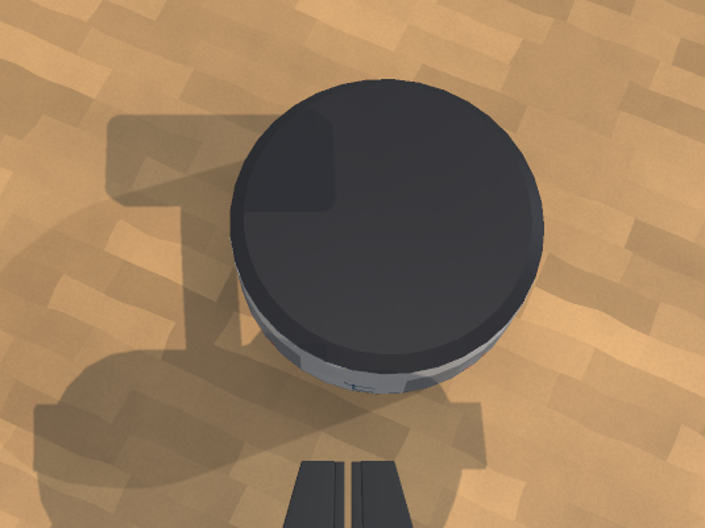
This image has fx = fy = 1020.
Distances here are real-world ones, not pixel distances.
| est. distance pixel (198, 499) to pixel (630, 357) | 130 millimeters. |
| the can at (385, 235) distance to camera | 270 millimeters. |
| pixel (262, 124) → the can at (385, 235) length | 70 millimeters. |
